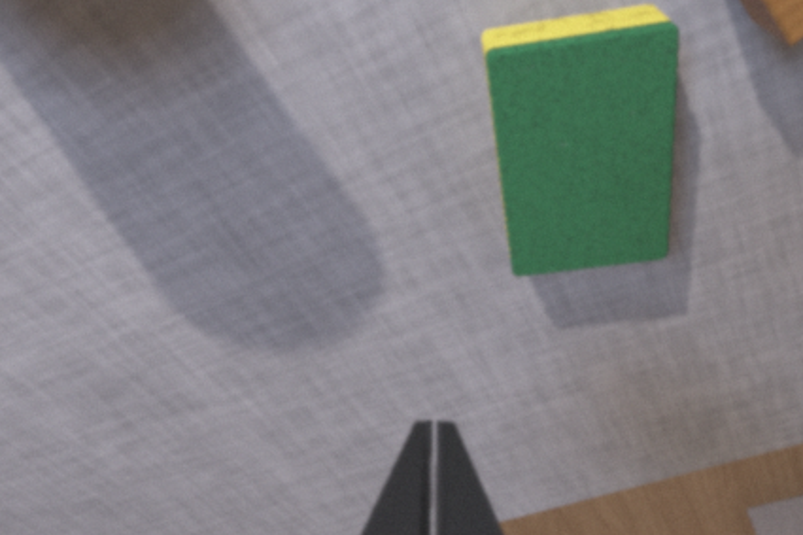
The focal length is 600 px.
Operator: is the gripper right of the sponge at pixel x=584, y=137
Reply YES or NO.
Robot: NO.
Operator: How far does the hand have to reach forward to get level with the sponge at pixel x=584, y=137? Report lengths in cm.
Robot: Roughly 9.5 cm.
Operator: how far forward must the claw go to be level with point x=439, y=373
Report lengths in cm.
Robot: Roughly 12.1 cm.
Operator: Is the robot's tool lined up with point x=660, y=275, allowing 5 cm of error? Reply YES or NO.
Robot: NO.
